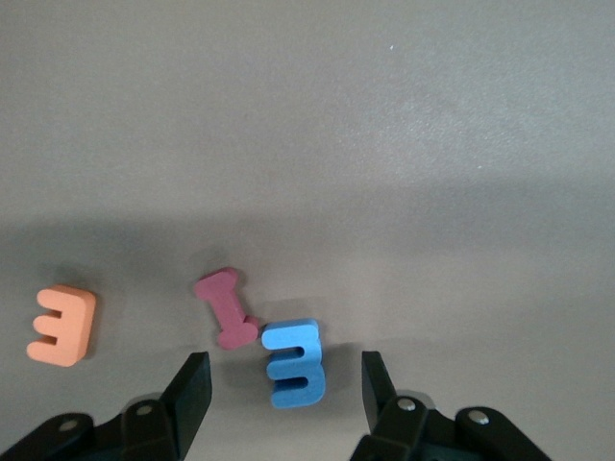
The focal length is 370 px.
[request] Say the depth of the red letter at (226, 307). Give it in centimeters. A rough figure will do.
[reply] 16 centimeters
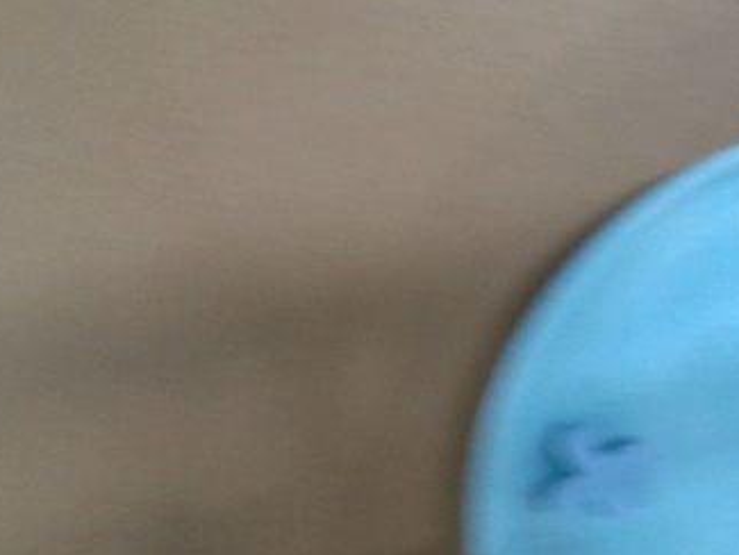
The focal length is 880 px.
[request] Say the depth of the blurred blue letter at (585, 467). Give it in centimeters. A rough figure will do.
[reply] 22 centimeters
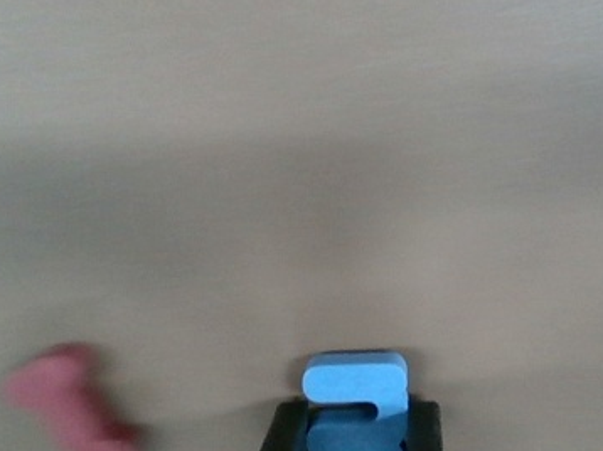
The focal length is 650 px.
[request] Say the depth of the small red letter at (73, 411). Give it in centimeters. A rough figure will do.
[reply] 16 centimeters
